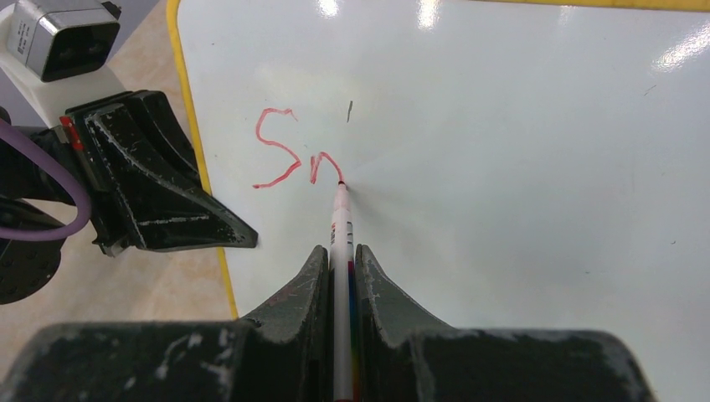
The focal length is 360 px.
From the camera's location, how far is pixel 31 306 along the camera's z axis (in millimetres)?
402

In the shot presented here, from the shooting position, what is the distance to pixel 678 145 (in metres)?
0.139

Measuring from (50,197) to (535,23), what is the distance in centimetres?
31.3

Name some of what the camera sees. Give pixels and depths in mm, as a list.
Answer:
- marker (341, 227): 161 mm
- whiteboard (502, 167): 167 mm

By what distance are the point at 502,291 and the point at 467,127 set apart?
0.319 ft

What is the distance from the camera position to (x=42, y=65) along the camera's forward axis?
0.193 metres

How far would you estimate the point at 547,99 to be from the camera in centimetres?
14.7

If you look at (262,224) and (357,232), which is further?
(262,224)

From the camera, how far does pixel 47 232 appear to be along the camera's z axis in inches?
9.34

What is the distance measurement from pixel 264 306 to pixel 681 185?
0.167 m

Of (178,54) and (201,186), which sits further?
(201,186)

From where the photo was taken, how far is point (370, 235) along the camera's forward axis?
21.5 cm

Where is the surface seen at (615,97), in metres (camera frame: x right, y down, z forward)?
(0.101, -0.041, 0.138)

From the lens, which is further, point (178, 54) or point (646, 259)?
point (178, 54)

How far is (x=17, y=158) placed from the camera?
0.776 feet

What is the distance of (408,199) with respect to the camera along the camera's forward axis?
194mm

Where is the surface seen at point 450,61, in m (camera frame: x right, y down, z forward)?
(0.040, -0.060, 0.152)

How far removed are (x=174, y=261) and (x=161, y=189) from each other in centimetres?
18.8
